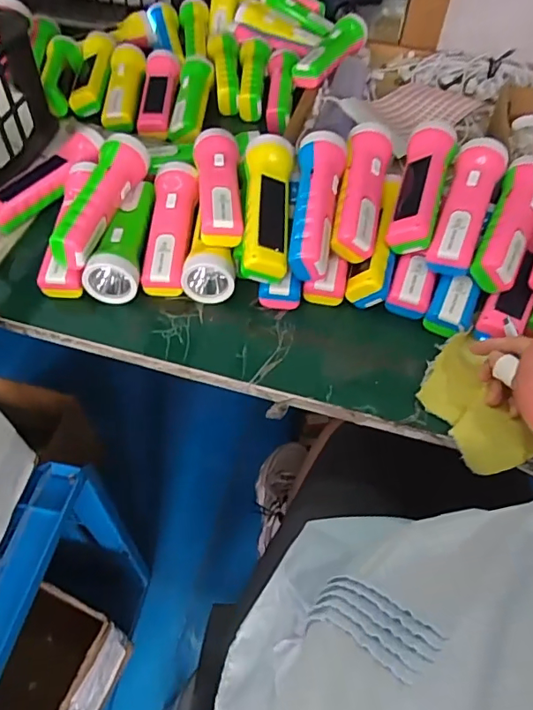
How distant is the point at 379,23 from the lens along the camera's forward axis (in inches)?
37.01

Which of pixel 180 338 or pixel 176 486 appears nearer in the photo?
pixel 180 338

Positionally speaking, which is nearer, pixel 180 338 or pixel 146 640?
pixel 180 338

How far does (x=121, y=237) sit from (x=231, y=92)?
0.343m

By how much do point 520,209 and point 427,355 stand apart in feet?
0.590

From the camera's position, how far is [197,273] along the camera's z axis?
0.512m

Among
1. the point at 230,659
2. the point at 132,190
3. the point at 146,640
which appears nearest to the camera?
the point at 230,659

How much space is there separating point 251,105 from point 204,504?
3.295ft

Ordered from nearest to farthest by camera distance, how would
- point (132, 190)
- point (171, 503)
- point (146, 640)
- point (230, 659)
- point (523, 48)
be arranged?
point (230, 659) → point (132, 190) → point (523, 48) → point (146, 640) → point (171, 503)

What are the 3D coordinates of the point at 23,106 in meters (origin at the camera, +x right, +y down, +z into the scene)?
(-0.298, -0.305, 0.620)

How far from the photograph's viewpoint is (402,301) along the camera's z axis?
0.508 meters

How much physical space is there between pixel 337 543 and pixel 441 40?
0.757 m

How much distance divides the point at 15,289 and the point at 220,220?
23.2 centimetres

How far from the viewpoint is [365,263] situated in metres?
0.521

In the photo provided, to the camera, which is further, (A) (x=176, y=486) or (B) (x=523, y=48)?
(A) (x=176, y=486)

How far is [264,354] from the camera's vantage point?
49.7 centimetres

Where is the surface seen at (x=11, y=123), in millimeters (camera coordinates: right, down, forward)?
(-308, -280, 612)

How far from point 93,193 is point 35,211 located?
0.125 m

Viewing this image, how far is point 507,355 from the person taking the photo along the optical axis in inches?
17.65

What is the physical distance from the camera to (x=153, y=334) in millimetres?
505

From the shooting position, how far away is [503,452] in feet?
1.437

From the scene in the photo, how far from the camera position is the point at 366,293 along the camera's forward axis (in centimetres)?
51.1

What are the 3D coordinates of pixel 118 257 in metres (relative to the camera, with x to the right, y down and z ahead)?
(-0.143, -0.095, 0.493)
